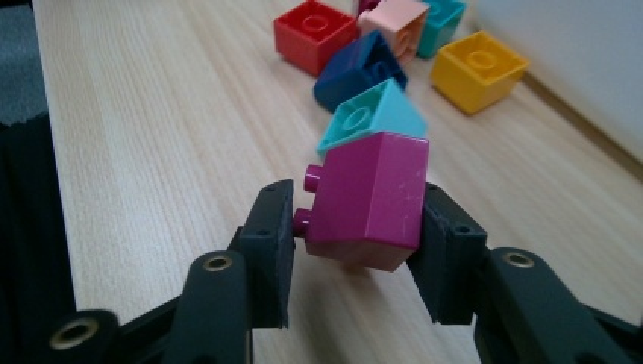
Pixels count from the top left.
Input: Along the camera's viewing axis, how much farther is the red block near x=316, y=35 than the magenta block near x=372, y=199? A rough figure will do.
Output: 9 centimetres
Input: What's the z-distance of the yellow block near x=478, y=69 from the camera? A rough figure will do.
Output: 16 centimetres
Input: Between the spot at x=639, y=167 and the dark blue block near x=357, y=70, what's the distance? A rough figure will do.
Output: 14 centimetres
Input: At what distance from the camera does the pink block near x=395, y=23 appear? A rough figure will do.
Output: 16 centimetres
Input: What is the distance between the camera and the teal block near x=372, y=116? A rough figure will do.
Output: 13 centimetres
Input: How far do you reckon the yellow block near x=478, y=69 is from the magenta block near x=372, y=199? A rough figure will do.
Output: 12 centimetres
